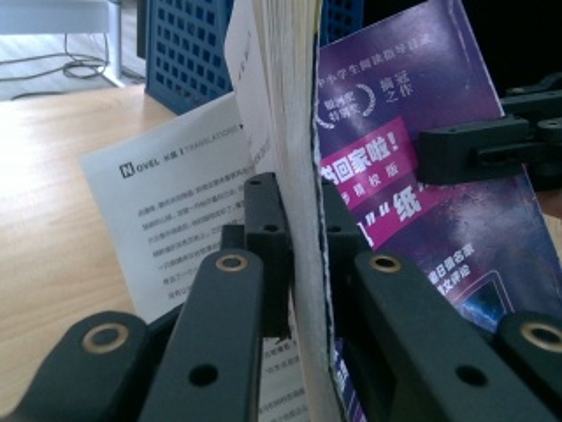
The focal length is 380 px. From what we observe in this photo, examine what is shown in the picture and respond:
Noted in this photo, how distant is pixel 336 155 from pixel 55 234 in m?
0.21

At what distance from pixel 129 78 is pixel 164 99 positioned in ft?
5.43

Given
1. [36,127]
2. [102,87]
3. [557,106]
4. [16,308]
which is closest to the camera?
[557,106]

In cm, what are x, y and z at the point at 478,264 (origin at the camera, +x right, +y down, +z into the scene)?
(8.5, 2.3, 16.9)

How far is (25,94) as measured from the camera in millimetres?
1589

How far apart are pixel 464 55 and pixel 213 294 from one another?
0.16 metres

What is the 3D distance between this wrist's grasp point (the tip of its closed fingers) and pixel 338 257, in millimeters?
35

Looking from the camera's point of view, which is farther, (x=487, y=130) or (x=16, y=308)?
(x=16, y=308)

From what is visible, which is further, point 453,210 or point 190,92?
point 190,92

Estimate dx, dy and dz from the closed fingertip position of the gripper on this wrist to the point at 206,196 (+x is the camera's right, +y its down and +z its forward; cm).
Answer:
(-3.2, -0.2, 6.1)

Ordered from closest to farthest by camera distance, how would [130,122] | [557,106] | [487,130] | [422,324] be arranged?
[422,324]
[487,130]
[557,106]
[130,122]

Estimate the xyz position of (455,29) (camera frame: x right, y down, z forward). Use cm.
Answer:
(7.5, -7.8, 16.7)

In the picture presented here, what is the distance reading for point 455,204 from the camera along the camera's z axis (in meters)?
0.17

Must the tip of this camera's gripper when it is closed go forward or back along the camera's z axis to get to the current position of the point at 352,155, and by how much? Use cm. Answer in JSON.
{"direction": "forward", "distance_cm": 5.3}

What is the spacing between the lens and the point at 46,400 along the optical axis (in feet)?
0.14

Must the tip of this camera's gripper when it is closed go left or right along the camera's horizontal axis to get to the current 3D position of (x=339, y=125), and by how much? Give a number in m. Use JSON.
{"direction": "right", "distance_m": 0.025}

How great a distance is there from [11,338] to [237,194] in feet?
0.49

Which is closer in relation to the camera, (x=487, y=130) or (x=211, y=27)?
(x=487, y=130)

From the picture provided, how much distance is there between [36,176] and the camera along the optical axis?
0.30m

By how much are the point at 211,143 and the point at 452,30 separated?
0.376 feet

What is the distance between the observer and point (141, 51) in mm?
2019

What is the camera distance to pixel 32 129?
35.7 cm

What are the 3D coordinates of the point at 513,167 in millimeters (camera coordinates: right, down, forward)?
(97, -18, 163)

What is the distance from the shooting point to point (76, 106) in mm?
411

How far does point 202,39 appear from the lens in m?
0.39

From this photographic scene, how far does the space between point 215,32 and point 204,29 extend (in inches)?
0.62

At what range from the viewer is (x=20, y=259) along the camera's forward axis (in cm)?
23.8
